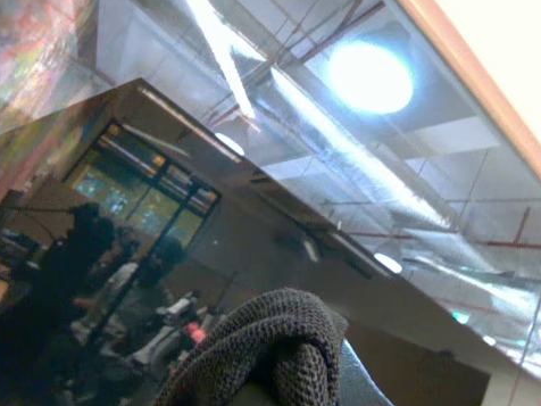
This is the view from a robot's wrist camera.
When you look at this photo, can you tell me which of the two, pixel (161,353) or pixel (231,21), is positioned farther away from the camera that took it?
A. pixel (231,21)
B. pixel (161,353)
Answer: A
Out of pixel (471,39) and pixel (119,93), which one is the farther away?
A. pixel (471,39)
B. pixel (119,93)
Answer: A
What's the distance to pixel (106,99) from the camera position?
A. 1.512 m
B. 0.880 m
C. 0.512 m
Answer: C
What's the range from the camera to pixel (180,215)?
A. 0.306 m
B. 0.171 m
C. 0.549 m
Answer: C
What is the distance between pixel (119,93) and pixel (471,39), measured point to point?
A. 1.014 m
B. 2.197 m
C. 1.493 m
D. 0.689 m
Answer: D
